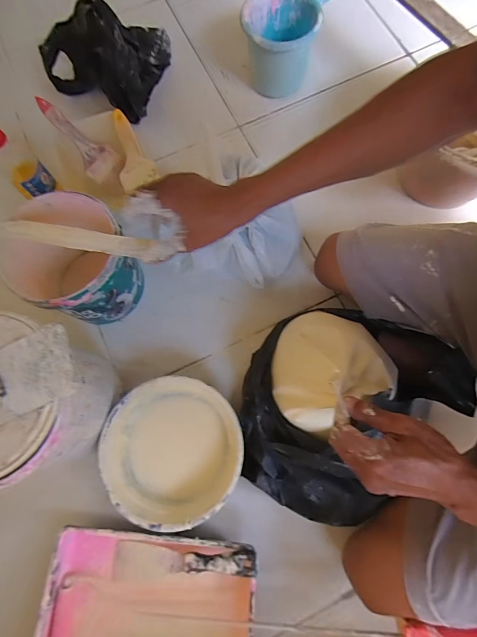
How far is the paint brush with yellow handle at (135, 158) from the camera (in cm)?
55.8
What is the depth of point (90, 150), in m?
0.570
